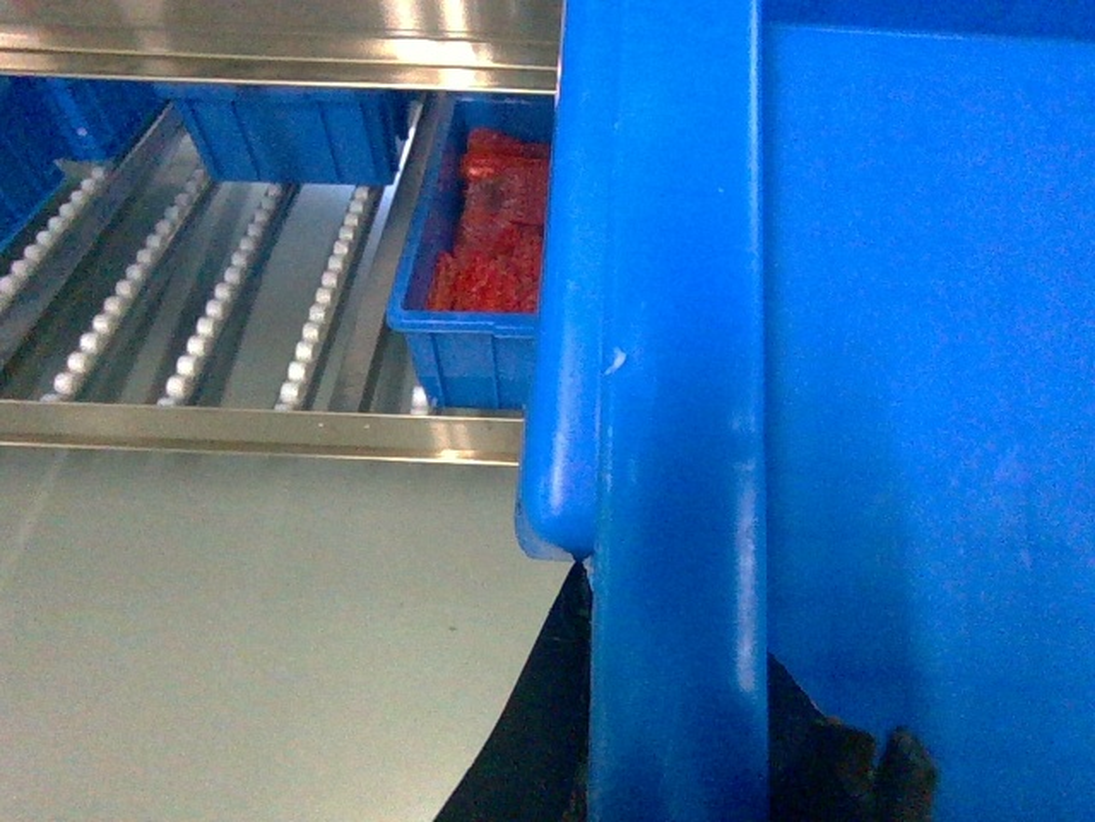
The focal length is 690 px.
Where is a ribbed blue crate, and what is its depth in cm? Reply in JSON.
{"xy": [257, 136], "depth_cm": 108.0}
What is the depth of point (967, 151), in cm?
24.6
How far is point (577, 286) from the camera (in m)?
0.071
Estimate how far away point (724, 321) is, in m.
0.070
